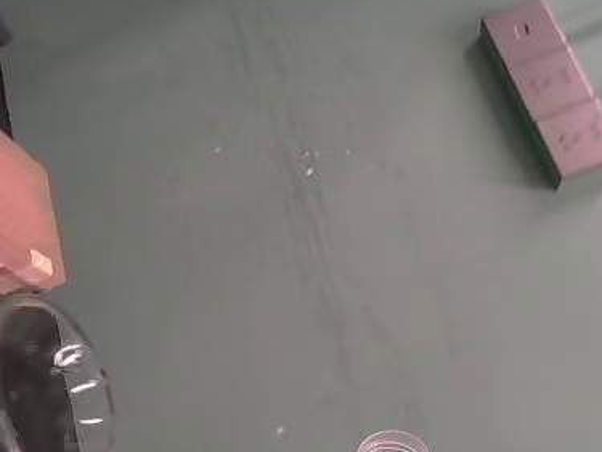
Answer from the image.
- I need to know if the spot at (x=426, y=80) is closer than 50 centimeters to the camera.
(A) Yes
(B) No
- B
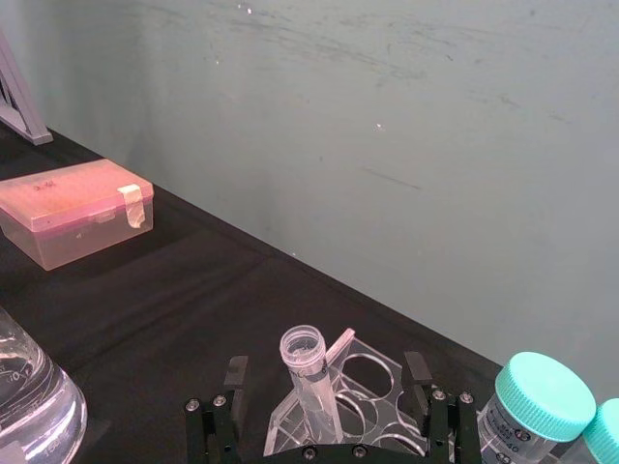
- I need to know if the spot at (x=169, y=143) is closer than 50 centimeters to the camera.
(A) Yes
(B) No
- B
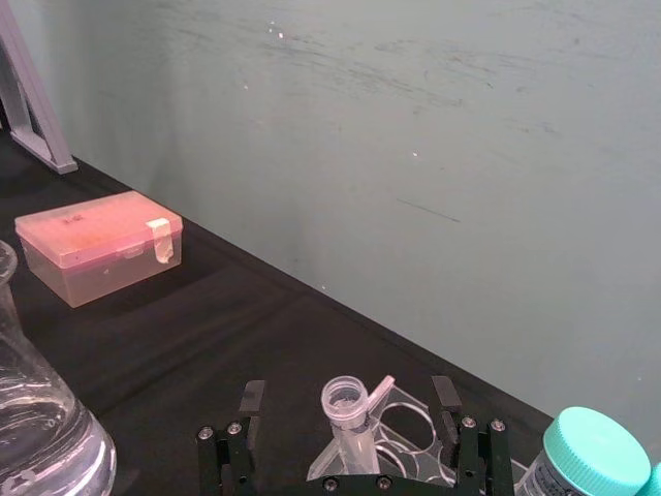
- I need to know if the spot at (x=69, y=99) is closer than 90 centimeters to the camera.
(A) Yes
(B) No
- B
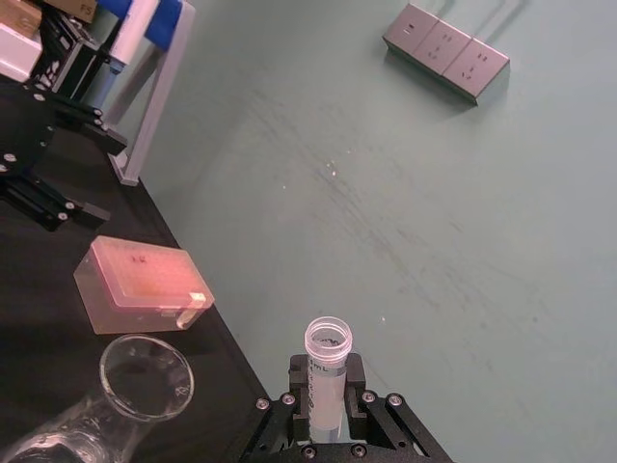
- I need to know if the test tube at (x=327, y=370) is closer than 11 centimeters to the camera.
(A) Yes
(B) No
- B
